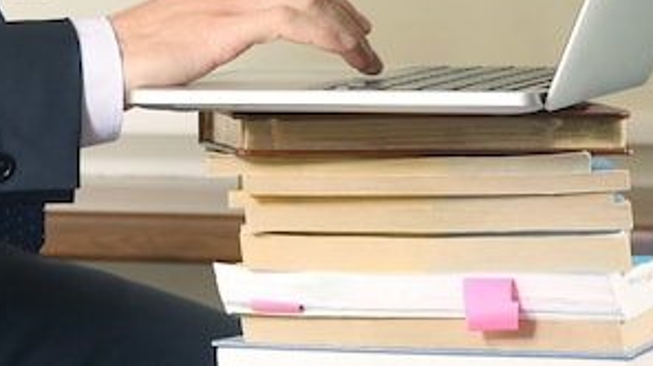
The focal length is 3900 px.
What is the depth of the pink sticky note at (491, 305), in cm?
175.8
